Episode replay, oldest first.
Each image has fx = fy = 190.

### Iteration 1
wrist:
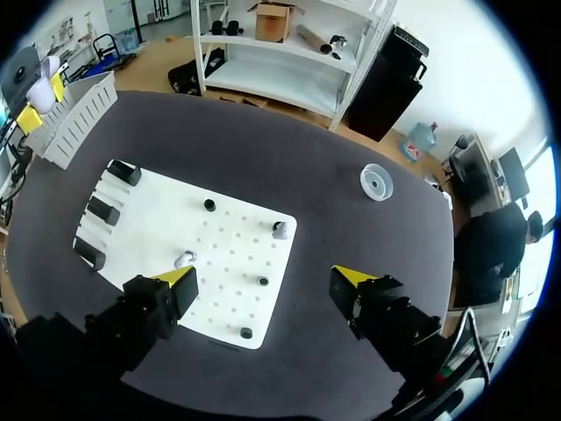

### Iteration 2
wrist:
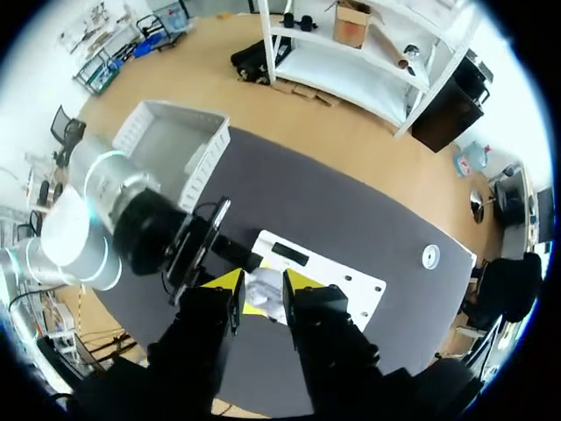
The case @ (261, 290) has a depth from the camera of 5.7 inches.
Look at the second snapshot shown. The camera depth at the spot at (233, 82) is 55.7 inches.
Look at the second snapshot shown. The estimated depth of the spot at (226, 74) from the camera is 57.3 inches.
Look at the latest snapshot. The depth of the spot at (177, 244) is 6.7 inches.
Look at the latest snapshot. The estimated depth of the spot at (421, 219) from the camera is 13.5 inches.
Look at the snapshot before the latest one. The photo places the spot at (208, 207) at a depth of 7.8 inches.
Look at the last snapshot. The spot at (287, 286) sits 3.8 inches from the camera.
